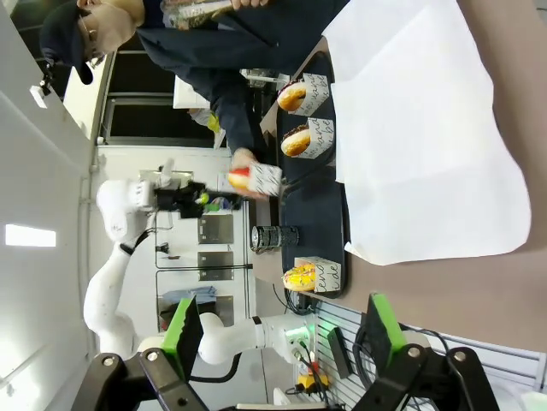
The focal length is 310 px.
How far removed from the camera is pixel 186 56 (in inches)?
28.15

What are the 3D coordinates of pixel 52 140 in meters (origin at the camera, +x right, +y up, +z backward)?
(-1.966, 0.626, -2.198)

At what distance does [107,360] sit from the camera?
3.43 inches

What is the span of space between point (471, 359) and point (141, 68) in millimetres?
4361

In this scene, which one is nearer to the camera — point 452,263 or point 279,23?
point 452,263

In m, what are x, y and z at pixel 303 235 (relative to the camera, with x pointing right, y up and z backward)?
(0.073, -0.059, -0.754)

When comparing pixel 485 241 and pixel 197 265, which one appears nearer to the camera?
pixel 485 241

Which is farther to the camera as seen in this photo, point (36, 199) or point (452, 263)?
point (36, 199)

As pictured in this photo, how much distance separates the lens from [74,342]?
8.306ft

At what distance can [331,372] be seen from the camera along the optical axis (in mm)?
883

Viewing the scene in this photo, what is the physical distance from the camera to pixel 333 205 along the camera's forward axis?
0.615m

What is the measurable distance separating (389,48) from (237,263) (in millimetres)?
3387

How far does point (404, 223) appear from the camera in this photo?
39.5 centimetres

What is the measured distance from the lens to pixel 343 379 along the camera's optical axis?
815 millimetres

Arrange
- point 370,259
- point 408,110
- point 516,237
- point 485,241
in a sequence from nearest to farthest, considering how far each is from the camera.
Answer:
point 516,237 → point 485,241 → point 408,110 → point 370,259

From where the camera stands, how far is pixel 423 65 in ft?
1.115

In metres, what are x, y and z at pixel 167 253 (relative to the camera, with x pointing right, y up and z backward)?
(-1.225, -0.477, -3.407)

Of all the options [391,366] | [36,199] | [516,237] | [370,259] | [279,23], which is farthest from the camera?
[36,199]

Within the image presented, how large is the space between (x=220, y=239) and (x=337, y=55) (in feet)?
10.503

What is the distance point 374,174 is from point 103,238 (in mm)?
3614

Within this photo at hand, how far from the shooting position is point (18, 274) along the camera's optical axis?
170.7cm

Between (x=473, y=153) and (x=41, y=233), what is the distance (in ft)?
9.351

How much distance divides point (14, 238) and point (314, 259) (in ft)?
7.413
